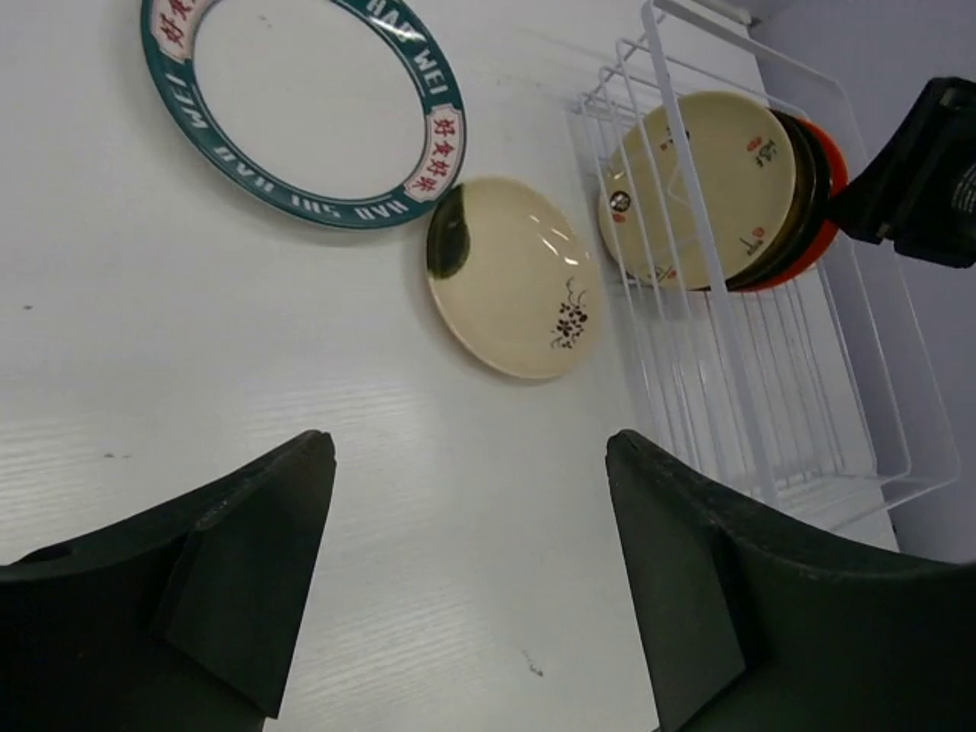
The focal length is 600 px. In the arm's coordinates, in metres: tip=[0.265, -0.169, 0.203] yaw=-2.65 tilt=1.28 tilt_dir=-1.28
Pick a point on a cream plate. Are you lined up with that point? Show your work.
Cream plate: at (740, 144)
Going straight down, the gripper lands at: (269, 509)
Error right in the image ~ 0.278 m
Error up in the image ~ 0.271 m
Image right, in the arm's axes = (cos(yaw), sin(yaw)) = (cos(-2.65), sin(-2.65)) = (-0.882, -0.472)
Image up, in the arm's axes = (-sin(yaw), cos(yaw)) = (0.472, -0.882)
Move = error right * image right + error up * image up = 0.278 * (-0.882, -0.472) + 0.271 * (0.472, -0.882) = (-0.117, -0.370) m
Goal = tip + move = (0.265, -0.169) + (-0.117, -0.370) = (0.148, -0.539) m
Length of the move = sqrt((-0.117)**2 + (-0.370)**2) = 0.388 m
Lined up (within 0.02 m)? 0.388 >= 0.02, so no
